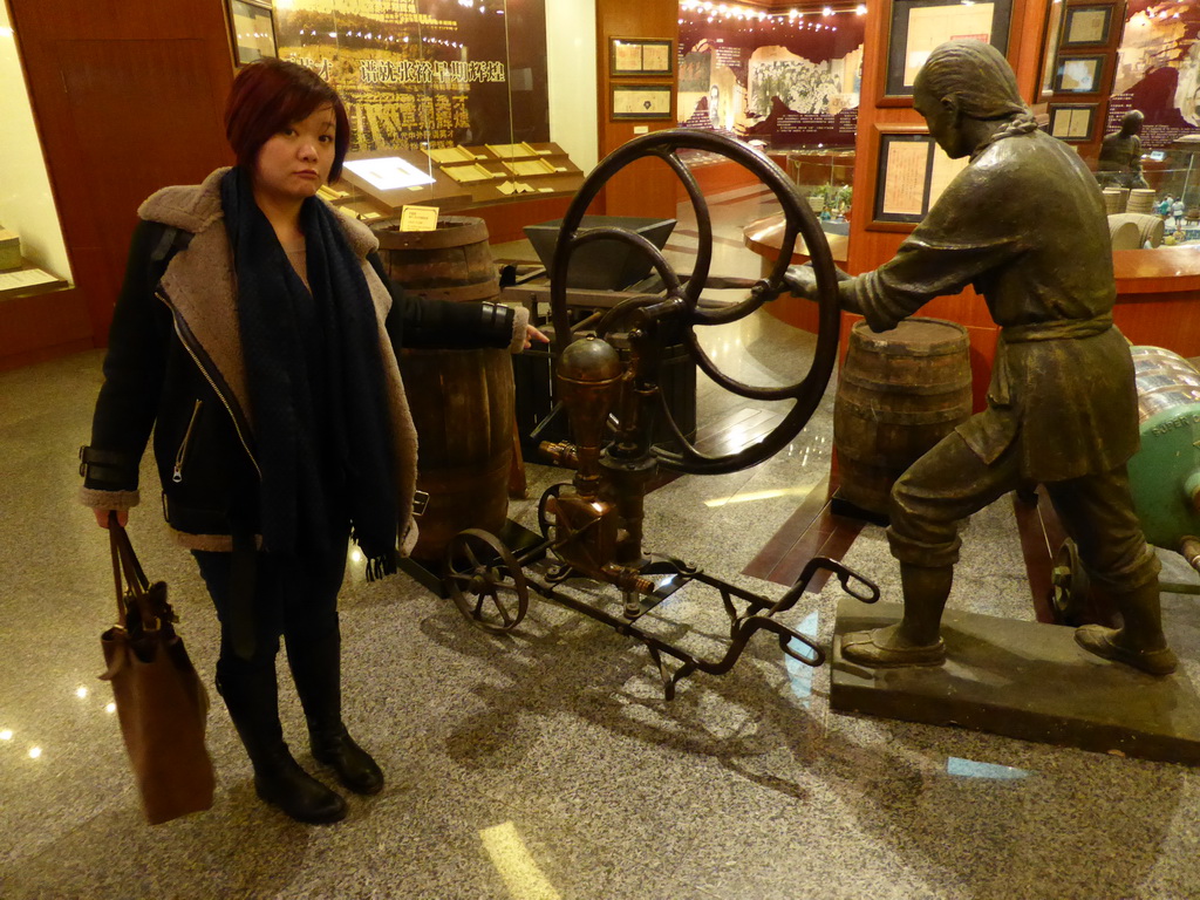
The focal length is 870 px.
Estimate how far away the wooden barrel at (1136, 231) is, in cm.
525.0
